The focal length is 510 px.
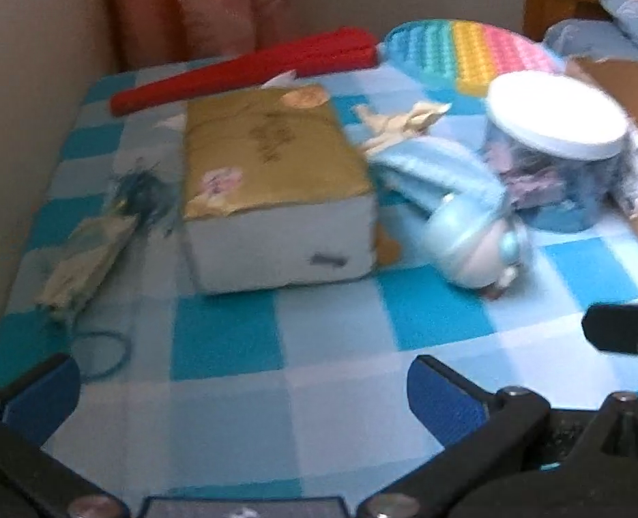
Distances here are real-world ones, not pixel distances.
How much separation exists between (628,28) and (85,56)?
1.091 meters

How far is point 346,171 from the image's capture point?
24.7 centimetres

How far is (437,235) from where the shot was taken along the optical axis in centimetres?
25.1

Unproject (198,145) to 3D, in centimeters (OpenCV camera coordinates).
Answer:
(-6.5, -6.2, 26.7)

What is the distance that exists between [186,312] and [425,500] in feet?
0.691

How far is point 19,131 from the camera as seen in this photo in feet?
0.992

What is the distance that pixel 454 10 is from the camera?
1143mm

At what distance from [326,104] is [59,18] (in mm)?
288

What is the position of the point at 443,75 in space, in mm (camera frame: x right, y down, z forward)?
(122, -171, 452)

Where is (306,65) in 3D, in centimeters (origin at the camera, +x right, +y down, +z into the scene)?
(-0.8, -18.5, 46.3)

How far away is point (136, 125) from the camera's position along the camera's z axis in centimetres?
40.8

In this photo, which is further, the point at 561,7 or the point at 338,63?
the point at 561,7

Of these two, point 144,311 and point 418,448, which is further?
point 144,311

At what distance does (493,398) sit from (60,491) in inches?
3.25

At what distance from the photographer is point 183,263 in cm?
28.4

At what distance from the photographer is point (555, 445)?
86 mm

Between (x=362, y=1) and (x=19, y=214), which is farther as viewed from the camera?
(x=362, y=1)

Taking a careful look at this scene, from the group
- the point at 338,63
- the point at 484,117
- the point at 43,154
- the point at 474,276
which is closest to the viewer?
the point at 474,276

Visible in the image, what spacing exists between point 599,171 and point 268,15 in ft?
1.715

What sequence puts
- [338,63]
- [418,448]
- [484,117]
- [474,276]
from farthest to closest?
[338,63] > [484,117] > [474,276] > [418,448]

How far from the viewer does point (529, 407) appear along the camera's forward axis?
91 millimetres

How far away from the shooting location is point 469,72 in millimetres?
461

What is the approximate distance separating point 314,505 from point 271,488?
0.140m
